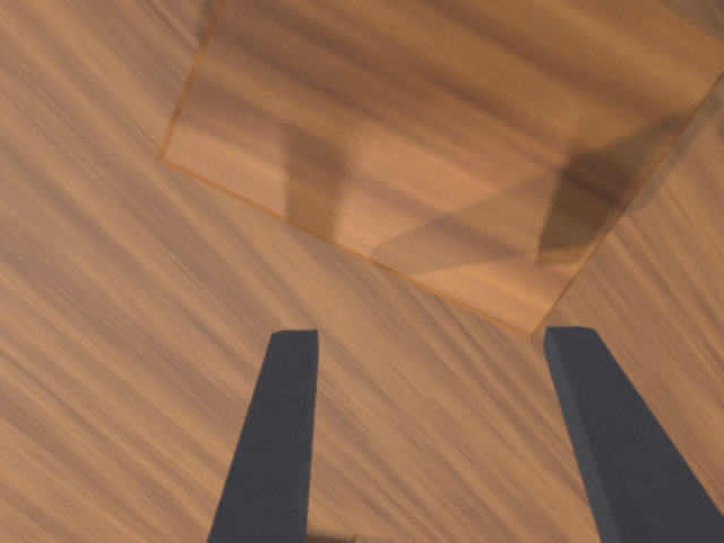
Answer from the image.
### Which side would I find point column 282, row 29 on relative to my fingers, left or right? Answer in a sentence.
Relative to my fingers, point column 282, row 29 is on my left.

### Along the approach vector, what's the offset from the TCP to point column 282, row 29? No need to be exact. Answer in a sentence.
Along where the gripper points, the separation between its tips and point column 282, row 29 is 2 centimeters.

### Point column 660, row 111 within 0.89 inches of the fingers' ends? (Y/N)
N

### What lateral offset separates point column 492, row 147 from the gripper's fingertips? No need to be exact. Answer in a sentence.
The side-to-side move that centers the gripper on point column 492, row 147 is 1 centimeter right.

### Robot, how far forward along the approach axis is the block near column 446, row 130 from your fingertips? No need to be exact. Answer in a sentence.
Only counting the approach direction, the block near column 446, row 130 is forward of the fingertip plane by 2 centimeters.

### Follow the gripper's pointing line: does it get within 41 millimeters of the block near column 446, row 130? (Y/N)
Y

